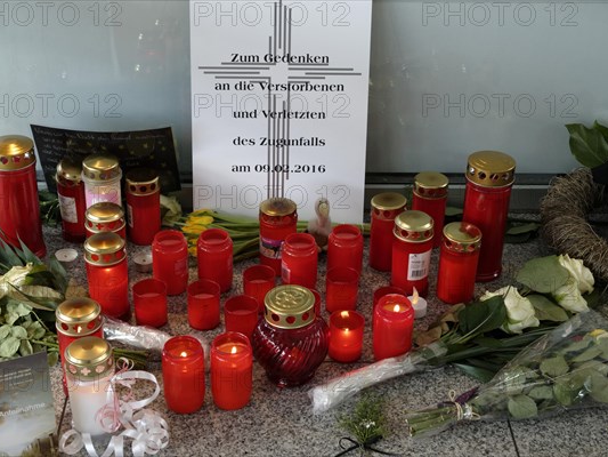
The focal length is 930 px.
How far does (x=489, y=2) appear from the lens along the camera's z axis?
1.56m

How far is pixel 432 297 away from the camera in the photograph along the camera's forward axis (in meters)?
1.48

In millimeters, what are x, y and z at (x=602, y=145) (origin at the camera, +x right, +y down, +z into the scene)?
(523, -145, 1619)

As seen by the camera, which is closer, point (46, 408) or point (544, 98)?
point (46, 408)

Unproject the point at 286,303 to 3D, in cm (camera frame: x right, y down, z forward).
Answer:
(-2, 10, 122)

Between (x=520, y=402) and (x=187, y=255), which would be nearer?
(x=520, y=402)

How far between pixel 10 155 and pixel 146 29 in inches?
12.5

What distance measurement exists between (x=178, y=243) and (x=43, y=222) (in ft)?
1.08

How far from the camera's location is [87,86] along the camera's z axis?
62.9 inches

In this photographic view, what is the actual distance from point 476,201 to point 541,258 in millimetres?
133

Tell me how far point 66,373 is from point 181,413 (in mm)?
166

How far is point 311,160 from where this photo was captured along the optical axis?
1.58 meters

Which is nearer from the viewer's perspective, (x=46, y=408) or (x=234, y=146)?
(x=46, y=408)

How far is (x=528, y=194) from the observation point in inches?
66.6

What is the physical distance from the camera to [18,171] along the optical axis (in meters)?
1.46

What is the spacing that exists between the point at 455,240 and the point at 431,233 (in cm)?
4

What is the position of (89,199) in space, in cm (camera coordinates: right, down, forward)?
(-35, -5, 152)

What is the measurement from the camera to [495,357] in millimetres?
1326

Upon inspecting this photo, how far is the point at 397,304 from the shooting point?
1335 mm

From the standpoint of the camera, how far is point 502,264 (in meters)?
1.56

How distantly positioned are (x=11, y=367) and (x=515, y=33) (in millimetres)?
994
